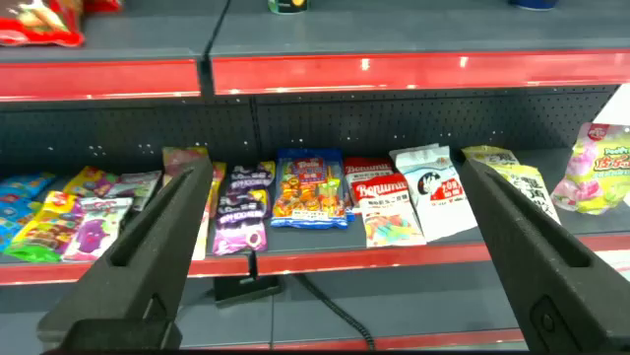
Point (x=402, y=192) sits 27.5 inches from the camera.
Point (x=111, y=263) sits 3.1 inches from the camera.
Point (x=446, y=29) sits 16.4 inches from the camera.
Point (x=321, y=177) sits 29.5 inches from the camera.
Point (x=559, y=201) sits 29.0 inches from the camera.
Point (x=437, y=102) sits 29.8 inches from the camera.
